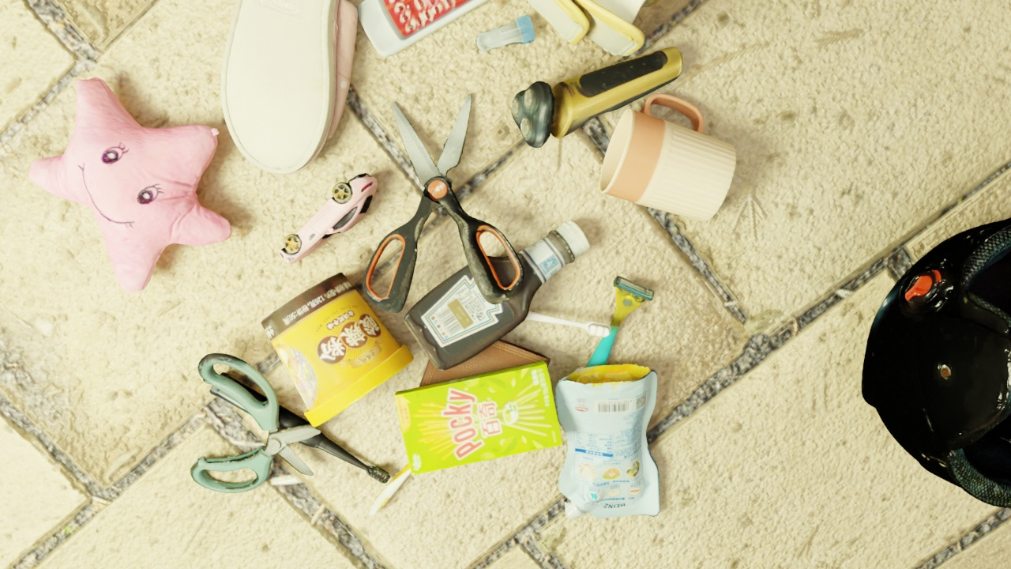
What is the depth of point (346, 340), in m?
0.659
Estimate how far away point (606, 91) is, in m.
0.657
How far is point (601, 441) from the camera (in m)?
0.754
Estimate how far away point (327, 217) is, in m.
0.697
